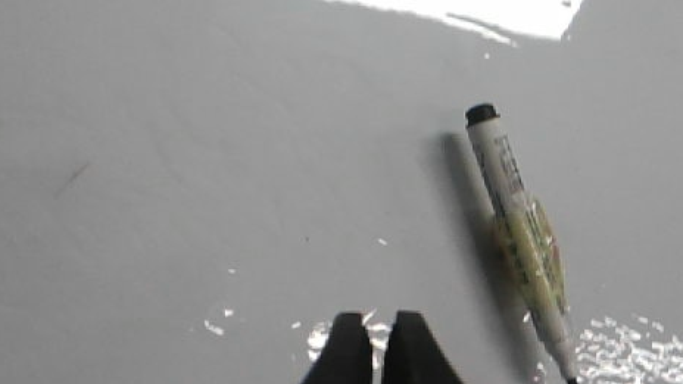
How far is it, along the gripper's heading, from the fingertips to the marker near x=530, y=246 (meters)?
Approximately 0.173 m.

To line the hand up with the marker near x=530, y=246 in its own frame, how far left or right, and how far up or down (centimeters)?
The gripper should go 6.5 cm to the right and 6.9 cm down.

